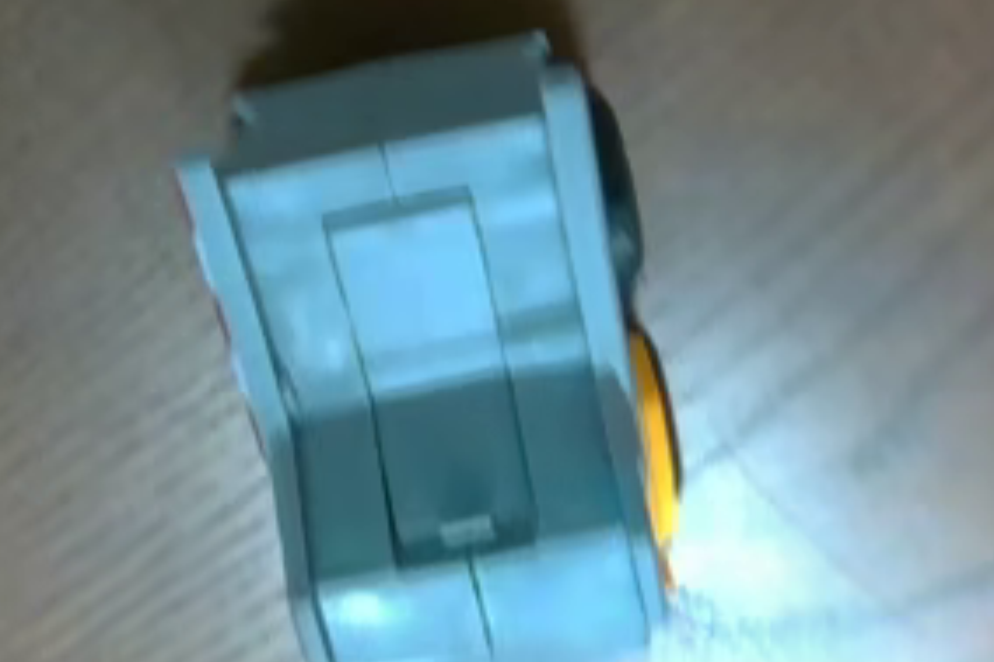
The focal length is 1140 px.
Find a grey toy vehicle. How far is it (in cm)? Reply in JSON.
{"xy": [414, 204], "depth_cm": 13.1}
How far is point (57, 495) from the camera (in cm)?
21.4
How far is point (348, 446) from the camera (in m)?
0.138
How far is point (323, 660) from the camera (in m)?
0.136
